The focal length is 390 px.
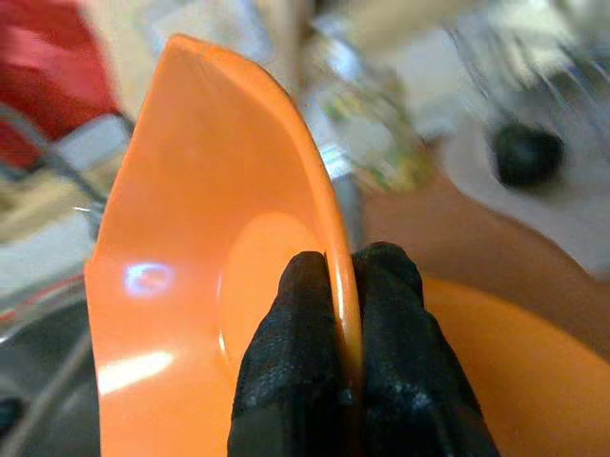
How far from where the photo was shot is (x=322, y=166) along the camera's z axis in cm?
7.7

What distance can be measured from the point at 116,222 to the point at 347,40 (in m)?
0.278

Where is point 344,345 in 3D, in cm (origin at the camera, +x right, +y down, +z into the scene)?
(0.7, 2.0, 6.5)

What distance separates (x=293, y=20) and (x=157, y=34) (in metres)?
0.165

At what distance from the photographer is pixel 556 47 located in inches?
12.55

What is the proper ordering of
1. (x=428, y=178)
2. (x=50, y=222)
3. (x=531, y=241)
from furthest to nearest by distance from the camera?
(x=50, y=222) → (x=428, y=178) → (x=531, y=241)

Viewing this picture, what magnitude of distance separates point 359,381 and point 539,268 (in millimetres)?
234

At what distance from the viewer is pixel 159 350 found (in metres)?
0.213

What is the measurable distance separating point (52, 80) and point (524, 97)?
0.624 meters

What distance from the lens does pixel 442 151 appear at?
1.404ft

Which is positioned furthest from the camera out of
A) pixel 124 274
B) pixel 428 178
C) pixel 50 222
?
pixel 50 222

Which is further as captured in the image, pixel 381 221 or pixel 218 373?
pixel 381 221

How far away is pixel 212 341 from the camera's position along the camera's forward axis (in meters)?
0.210

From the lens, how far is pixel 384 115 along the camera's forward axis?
0.368 meters

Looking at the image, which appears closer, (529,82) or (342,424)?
(342,424)

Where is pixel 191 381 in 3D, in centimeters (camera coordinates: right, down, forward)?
(-6.0, 8.3, 20.3)

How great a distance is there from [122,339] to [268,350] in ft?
0.606

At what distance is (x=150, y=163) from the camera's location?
18.2 centimetres

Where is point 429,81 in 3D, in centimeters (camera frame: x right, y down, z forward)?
(14.8, -17.2, 45.6)

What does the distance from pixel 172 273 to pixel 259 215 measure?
0.075 metres

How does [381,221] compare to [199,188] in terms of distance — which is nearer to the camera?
[199,188]

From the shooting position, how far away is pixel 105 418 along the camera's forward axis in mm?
198

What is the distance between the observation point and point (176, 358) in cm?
21.0
